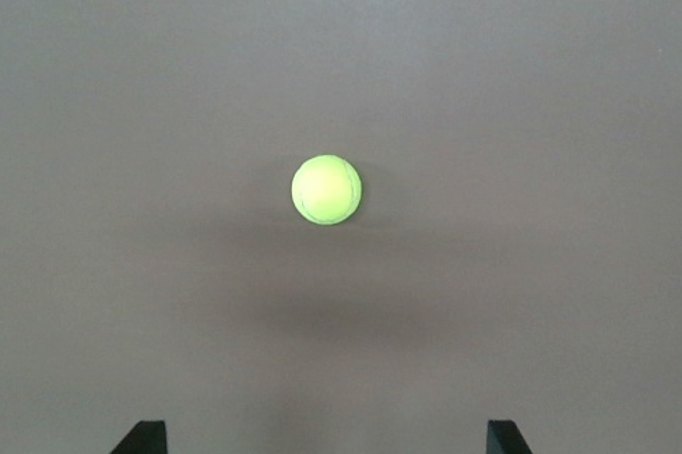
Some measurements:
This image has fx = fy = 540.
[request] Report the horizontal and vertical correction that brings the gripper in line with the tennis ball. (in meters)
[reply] 0.025 m left and 0.070 m up
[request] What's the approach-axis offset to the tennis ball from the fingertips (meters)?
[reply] 0.345 m
